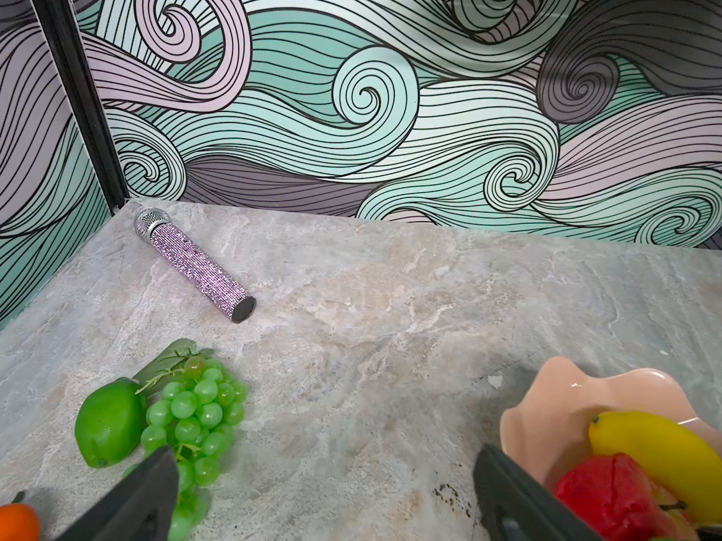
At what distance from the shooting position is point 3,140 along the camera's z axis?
1.160 ft

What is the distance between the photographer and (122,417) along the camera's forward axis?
236 mm

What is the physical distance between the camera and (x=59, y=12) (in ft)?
1.304

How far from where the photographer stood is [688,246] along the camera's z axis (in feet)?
2.344

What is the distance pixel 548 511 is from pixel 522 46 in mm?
583

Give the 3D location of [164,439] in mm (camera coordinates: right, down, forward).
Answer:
(-150, 120, 229)

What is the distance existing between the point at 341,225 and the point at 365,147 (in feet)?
0.433

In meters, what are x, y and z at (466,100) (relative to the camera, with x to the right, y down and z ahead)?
(0.162, -0.251, 0.533)

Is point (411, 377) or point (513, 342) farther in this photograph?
point (513, 342)

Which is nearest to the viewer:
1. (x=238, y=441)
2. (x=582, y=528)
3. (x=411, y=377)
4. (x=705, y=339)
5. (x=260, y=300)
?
(x=582, y=528)

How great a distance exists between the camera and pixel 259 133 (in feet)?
1.742

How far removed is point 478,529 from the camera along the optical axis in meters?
0.269

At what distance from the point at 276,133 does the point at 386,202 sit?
0.230 meters

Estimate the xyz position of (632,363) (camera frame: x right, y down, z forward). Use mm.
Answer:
(330, 107, 437)

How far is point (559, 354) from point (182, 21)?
65.4 centimetres

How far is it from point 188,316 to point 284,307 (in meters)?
0.116

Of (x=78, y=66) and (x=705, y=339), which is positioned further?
(x=705, y=339)

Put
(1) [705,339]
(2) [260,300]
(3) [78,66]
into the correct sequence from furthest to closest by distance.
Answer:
(1) [705,339], (3) [78,66], (2) [260,300]

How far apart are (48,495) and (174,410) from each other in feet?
0.393

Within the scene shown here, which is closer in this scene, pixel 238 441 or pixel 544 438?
pixel 238 441

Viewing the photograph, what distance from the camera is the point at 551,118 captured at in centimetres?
56.0

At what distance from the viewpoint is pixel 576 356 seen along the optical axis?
16.83 inches

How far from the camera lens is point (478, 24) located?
1.563 feet
